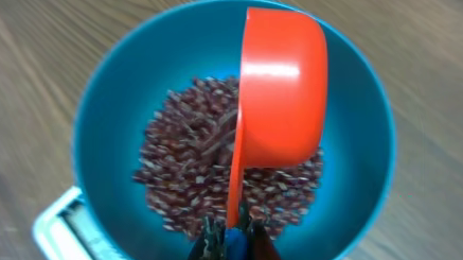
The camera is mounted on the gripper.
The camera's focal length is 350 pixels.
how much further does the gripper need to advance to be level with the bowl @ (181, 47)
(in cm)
About 15.8 centimeters.

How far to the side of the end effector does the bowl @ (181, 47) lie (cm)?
4.3 centimeters to the left.

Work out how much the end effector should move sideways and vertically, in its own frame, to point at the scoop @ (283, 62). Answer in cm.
1.3 centimeters to the right, 4.0 centimeters up.

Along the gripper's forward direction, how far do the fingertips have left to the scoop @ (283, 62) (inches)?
About 1.5 inches.

